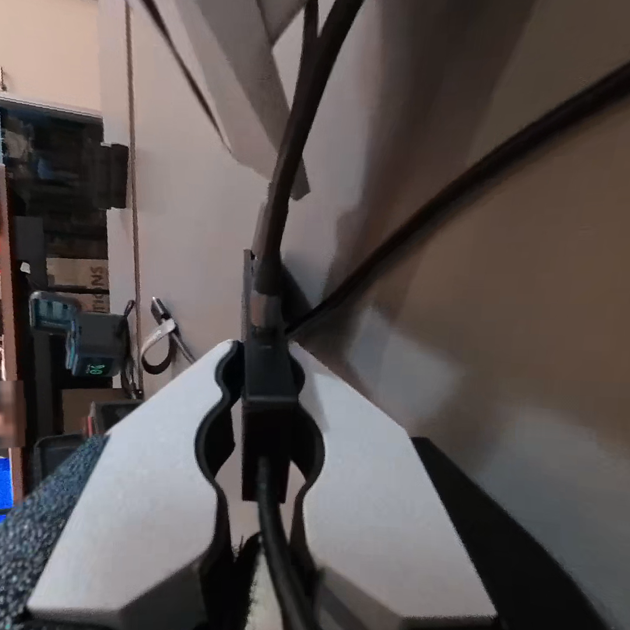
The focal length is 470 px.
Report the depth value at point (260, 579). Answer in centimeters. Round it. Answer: 20 cm
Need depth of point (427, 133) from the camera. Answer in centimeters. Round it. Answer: 13 cm
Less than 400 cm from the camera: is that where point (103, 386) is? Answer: yes
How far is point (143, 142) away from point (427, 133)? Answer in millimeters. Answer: 334 mm
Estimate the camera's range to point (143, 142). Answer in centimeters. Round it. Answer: 40 cm
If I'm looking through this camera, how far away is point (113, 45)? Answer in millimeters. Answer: 514 mm
